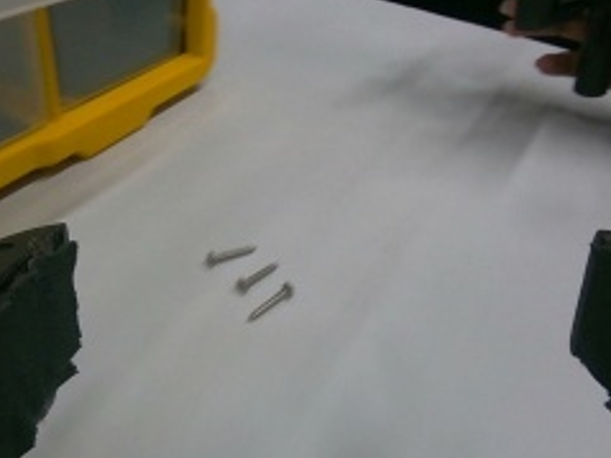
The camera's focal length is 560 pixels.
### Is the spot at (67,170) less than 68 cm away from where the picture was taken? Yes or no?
Yes

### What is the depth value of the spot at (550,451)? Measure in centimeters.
Approximately 21.1 cm

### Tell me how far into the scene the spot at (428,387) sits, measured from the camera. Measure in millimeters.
Approximately 224 mm

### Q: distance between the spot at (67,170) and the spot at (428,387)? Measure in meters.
Approximately 0.215 m

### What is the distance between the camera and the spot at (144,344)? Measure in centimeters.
Approximately 21.7 cm

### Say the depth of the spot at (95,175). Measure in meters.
Approximately 0.297 m

